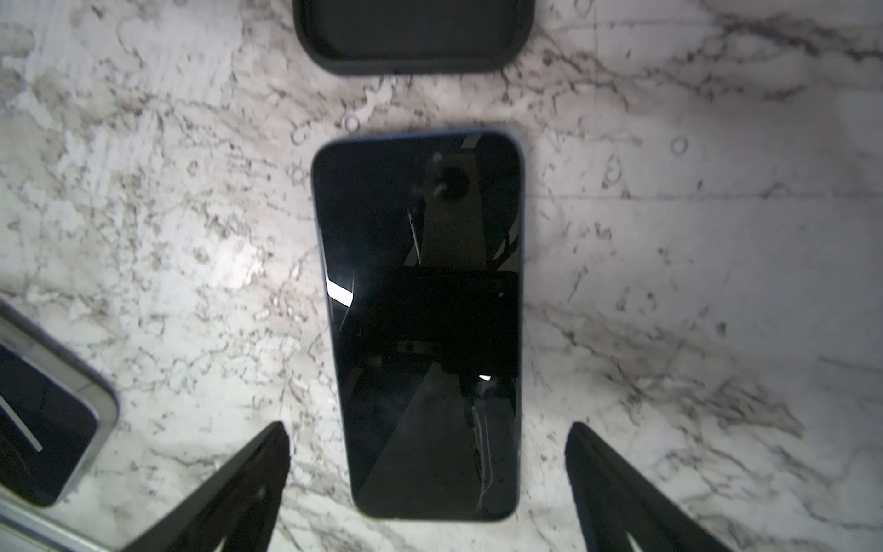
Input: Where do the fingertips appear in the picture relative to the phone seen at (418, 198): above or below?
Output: below
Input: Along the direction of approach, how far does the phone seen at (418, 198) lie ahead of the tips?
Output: roughly 42 mm
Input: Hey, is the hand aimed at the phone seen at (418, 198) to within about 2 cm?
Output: no
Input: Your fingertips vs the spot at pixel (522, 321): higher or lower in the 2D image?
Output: lower
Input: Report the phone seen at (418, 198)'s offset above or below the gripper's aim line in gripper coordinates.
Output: up 59 mm
